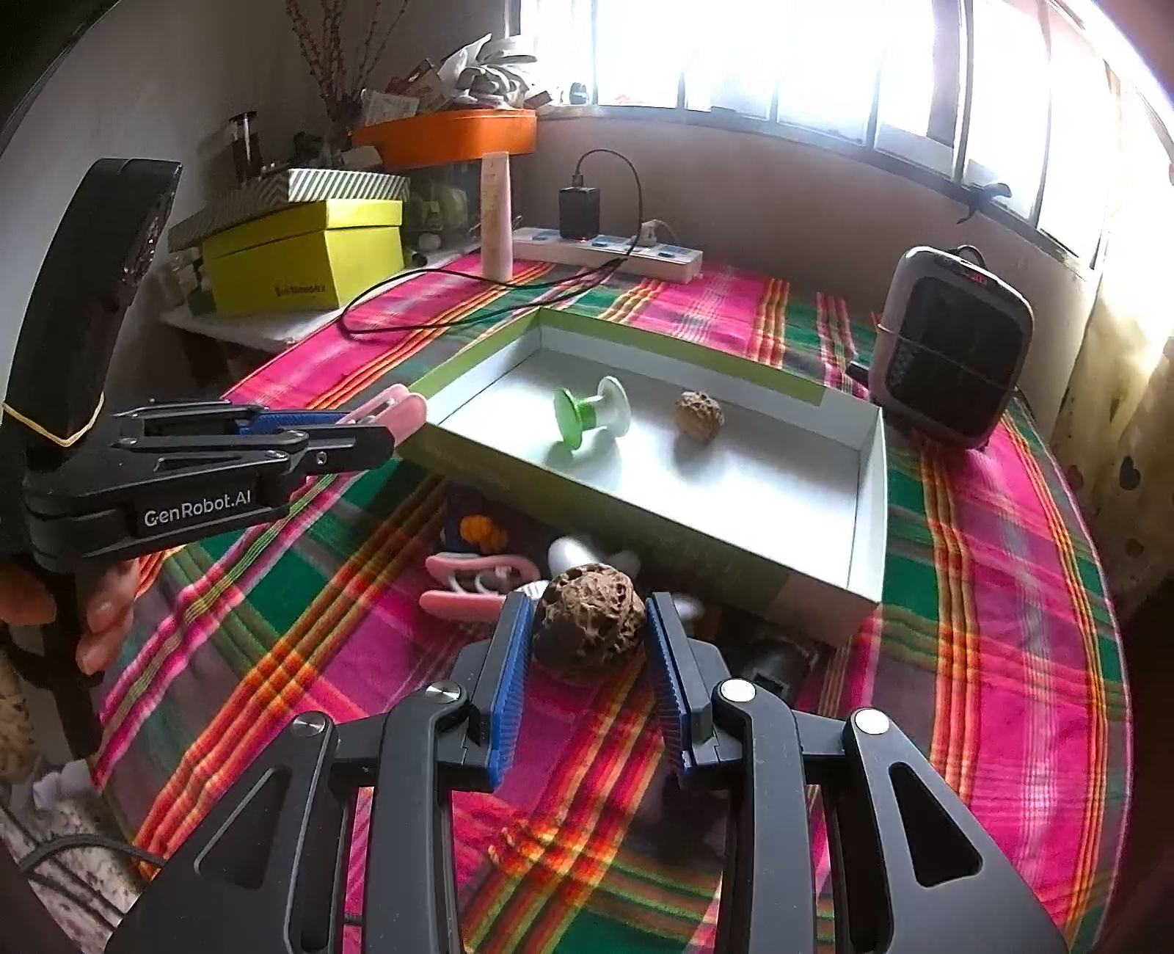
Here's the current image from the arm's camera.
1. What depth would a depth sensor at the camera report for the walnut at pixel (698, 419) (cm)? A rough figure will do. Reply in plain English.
Approximately 23 cm.
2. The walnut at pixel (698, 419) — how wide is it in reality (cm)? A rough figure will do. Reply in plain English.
Close to 3 cm.
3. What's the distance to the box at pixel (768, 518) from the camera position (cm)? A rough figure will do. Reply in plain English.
It's roughly 21 cm from the lens.
